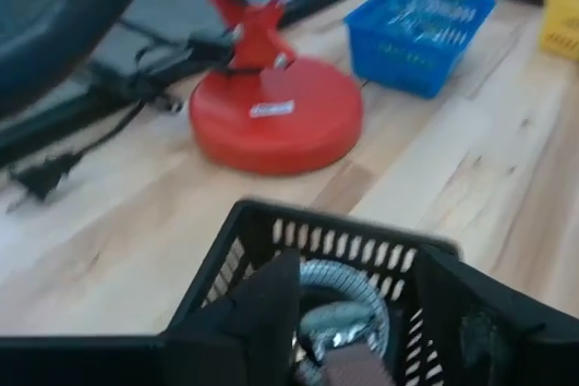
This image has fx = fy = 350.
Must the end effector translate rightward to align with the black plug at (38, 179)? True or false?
false
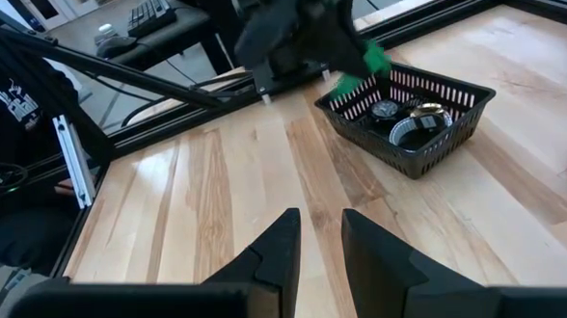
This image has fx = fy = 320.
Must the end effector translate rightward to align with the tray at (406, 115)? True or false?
true
